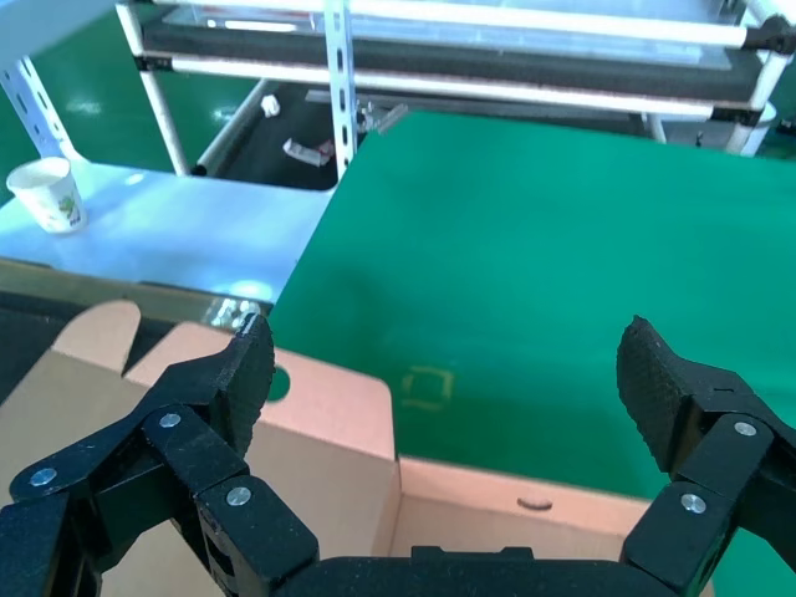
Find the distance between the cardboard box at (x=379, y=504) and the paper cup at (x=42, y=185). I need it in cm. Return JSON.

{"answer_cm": 65}

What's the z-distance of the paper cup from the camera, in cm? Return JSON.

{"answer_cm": 68}

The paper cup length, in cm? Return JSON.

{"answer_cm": 10}

